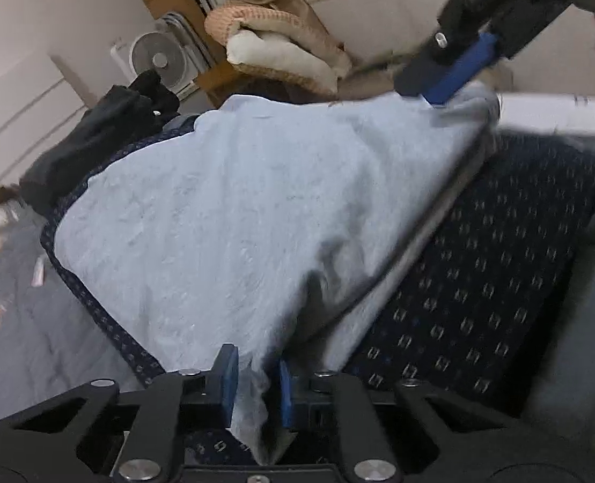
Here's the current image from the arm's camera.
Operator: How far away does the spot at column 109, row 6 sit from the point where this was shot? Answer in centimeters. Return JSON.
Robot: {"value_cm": 144.0}
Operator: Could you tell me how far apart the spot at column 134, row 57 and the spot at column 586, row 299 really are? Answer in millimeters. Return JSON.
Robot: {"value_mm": 1576}
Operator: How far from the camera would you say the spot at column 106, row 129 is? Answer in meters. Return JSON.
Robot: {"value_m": 0.531}
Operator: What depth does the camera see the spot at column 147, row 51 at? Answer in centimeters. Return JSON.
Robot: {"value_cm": 138.3}
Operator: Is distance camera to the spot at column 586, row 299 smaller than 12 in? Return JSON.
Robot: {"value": true}
